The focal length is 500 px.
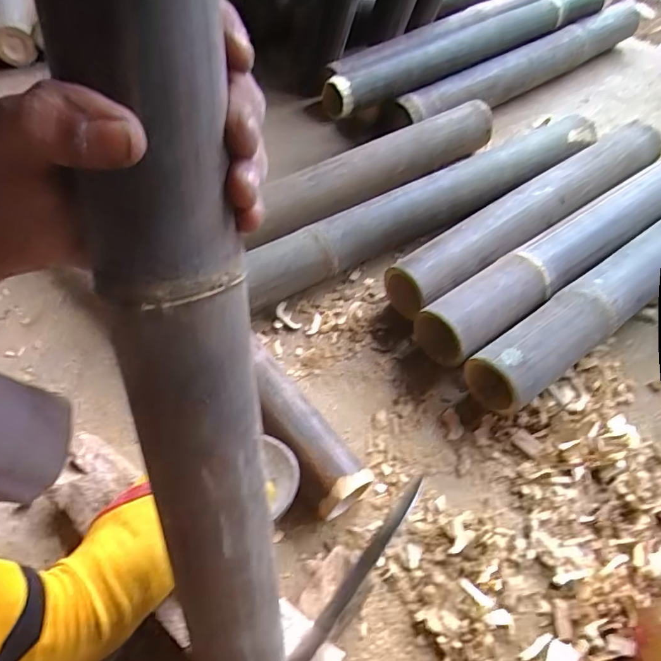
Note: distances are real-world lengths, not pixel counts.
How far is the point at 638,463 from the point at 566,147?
0.41 m

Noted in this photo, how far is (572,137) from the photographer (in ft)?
2.22

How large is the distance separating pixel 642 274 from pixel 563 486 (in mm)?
235

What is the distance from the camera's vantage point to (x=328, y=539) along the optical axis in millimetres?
460

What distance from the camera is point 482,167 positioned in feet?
2.13

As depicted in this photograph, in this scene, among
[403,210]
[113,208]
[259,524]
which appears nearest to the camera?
[113,208]

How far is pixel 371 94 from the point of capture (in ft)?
2.27

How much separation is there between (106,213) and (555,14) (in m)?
0.87

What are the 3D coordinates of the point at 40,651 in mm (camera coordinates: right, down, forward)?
(-171, 189, 293)

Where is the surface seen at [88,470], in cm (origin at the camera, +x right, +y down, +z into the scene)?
(-22.4, 13.0, 46.3)

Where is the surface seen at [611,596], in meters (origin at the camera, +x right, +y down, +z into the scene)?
(0.235, 0.222, 0.419)

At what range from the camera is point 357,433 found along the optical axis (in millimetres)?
520

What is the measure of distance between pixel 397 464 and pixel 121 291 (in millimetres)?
378

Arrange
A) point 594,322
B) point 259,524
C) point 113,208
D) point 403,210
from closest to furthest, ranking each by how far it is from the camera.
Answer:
point 113,208 < point 259,524 < point 594,322 < point 403,210

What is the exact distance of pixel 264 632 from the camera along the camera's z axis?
297 millimetres

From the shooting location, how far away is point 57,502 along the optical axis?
17.89 inches

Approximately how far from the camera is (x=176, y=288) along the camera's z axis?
0.18 meters

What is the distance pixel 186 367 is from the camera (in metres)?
0.20

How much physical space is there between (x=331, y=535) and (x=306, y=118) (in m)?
0.66

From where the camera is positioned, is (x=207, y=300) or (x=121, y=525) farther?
(x=121, y=525)

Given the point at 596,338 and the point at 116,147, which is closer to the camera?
the point at 116,147

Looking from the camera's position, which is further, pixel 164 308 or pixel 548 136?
pixel 548 136

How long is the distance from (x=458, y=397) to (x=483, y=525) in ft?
0.45
